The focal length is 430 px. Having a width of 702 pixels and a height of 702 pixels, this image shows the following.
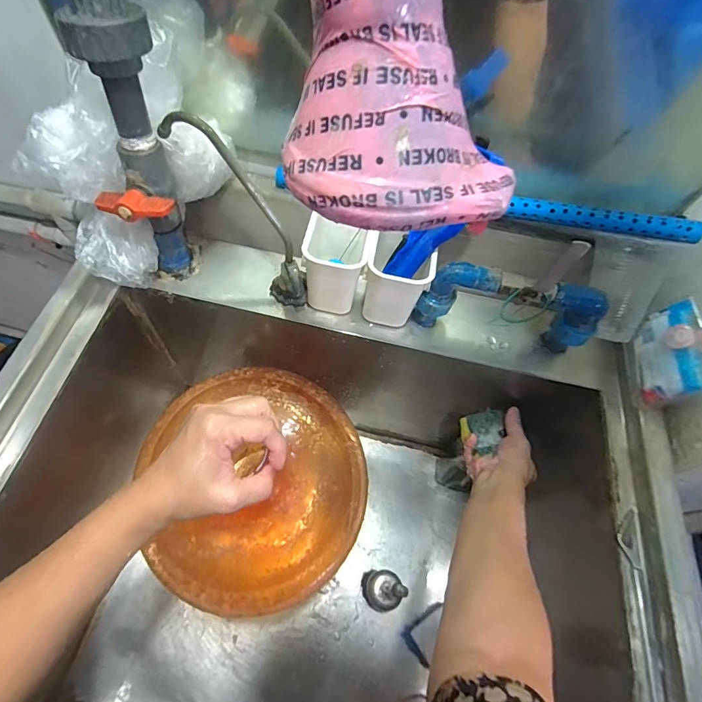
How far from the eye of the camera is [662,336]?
0.500 meters

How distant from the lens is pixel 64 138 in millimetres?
431

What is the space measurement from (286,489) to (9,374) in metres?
0.317

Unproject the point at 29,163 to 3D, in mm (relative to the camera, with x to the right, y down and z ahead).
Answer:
(-333, -195, 405)

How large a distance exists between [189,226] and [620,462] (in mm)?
603

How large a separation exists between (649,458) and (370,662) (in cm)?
54.5

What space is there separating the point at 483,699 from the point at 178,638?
600mm

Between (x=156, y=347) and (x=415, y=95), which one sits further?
(x=156, y=347)

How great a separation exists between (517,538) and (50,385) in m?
0.523

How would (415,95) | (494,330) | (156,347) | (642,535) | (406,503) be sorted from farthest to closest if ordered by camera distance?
(406,503) > (156,347) > (494,330) > (642,535) > (415,95)

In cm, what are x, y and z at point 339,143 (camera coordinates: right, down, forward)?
(-0.3, -5.2, 10.2)

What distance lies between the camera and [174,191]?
47.3 cm

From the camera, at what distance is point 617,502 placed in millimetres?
483

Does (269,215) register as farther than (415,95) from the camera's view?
Yes

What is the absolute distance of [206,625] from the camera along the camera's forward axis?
0.731 m

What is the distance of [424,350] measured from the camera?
0.556m

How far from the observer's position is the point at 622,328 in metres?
0.520

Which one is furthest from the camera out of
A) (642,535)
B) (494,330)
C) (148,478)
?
(494,330)

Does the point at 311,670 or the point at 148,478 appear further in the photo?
the point at 311,670

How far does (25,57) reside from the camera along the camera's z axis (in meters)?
0.498

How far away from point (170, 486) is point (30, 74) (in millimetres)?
591

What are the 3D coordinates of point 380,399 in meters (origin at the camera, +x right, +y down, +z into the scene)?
(0.054, 0.093, 0.898)

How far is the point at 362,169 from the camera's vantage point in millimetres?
103
